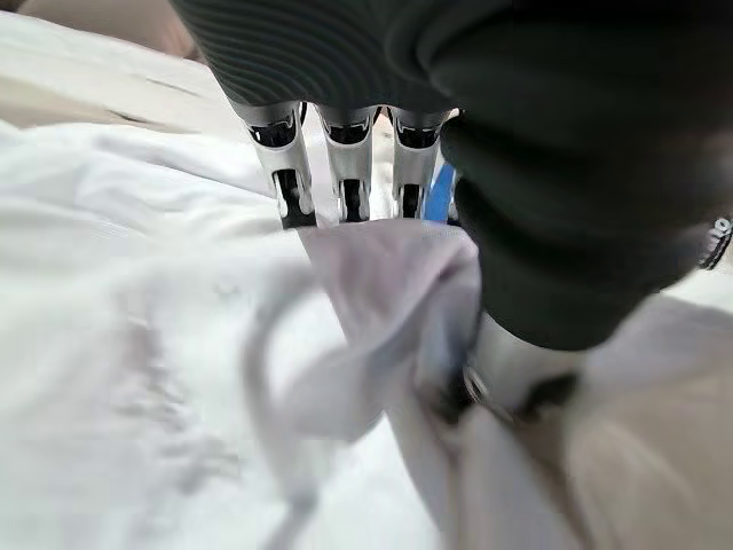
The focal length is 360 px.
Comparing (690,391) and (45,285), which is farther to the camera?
(45,285)

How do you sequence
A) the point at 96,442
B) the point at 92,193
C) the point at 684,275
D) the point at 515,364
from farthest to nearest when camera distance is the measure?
1. the point at 92,193
2. the point at 96,442
3. the point at 515,364
4. the point at 684,275

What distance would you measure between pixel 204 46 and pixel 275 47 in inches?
0.73

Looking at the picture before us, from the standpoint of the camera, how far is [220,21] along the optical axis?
7.2 cm

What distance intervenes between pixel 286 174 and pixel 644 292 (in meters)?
0.112

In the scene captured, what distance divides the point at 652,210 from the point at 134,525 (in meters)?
0.153

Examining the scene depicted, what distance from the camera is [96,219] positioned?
193 mm

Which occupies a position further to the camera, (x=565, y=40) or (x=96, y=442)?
(x=96, y=442)

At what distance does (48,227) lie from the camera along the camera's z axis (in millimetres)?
180

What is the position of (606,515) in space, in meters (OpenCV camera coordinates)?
(0.056, 0.054, 0.089)

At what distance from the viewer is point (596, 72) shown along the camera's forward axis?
40 millimetres

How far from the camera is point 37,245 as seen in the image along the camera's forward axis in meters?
0.172

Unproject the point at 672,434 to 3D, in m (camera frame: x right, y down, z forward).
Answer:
(0.072, 0.034, 0.088)

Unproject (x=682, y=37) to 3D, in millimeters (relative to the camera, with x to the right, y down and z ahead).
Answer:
(32, -27, 37)

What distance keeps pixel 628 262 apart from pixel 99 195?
254 millimetres

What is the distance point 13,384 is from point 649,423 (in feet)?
0.675

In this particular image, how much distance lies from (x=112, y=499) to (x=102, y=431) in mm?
23

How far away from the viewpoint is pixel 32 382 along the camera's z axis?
0.131 meters

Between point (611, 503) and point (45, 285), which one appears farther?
point (45, 285)

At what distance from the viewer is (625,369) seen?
103 mm

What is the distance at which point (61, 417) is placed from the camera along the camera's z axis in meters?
0.124

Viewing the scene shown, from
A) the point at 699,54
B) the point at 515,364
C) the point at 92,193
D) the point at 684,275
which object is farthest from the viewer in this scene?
the point at 92,193

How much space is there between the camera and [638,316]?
0.389 ft
